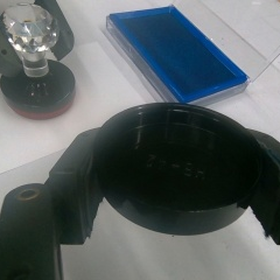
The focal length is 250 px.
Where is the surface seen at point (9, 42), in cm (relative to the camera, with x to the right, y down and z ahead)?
(-7.4, -5.6, 14.8)

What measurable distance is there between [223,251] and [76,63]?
19.4 centimetres

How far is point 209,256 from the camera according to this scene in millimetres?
154

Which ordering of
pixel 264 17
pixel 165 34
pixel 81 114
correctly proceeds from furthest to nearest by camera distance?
pixel 264 17 > pixel 165 34 > pixel 81 114

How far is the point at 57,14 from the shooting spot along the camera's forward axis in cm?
17.7

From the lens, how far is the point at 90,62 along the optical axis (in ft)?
0.783

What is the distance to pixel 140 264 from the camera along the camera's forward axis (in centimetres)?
14.5

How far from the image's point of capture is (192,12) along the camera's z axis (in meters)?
0.330

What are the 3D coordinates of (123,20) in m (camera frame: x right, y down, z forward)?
(-0.017, -0.123, 0.261)

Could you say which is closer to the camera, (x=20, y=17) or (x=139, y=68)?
(x=20, y=17)

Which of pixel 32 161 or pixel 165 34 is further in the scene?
pixel 165 34

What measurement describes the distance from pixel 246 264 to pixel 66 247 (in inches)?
4.30

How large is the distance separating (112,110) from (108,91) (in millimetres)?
22

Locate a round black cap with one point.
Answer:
[179, 167]

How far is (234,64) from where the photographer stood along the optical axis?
0.246 m

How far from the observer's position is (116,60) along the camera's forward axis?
24.6 cm

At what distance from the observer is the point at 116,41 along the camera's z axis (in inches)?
10.29

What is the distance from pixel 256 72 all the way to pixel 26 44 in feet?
0.762
